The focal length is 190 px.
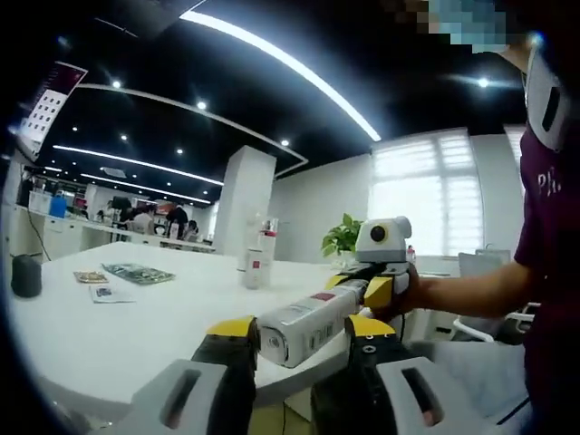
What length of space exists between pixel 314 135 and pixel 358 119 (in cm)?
88.5

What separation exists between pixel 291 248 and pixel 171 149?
3388 mm

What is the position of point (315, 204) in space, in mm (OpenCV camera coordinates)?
(314, -432, 3409)

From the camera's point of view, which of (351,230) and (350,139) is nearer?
(351,230)

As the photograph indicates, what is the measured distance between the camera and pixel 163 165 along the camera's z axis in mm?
3813

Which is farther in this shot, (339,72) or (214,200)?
(214,200)

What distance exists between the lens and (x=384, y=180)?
8.276ft

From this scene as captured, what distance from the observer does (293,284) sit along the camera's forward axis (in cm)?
49.9

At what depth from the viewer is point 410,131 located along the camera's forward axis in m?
2.230

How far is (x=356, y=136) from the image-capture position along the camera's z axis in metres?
2.604

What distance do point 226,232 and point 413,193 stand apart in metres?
2.785

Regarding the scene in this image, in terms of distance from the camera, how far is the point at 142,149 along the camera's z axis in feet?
10.001

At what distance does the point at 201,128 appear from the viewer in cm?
274.5

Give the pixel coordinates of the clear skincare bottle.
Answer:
[304,322]

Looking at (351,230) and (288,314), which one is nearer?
(288,314)

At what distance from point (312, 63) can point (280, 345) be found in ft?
7.506

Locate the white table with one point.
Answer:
(136, 308)

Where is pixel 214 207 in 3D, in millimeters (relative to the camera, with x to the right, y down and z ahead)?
(-2289, -561, 4873)

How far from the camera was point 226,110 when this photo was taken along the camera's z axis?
89.32 inches
